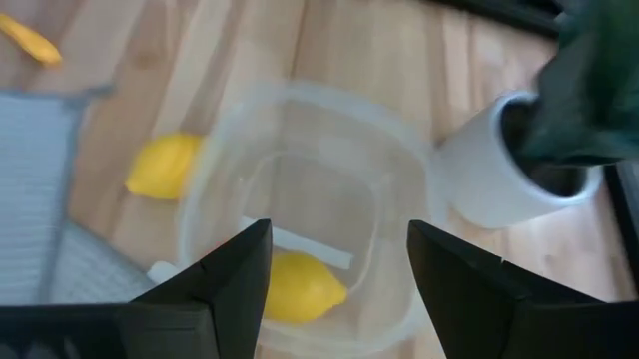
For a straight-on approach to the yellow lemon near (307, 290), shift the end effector 0.7 in to the left and 2.8 in down.
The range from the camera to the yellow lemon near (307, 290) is 7.4 in.
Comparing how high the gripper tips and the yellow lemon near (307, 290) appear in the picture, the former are higher.
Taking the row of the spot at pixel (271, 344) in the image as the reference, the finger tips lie above it.
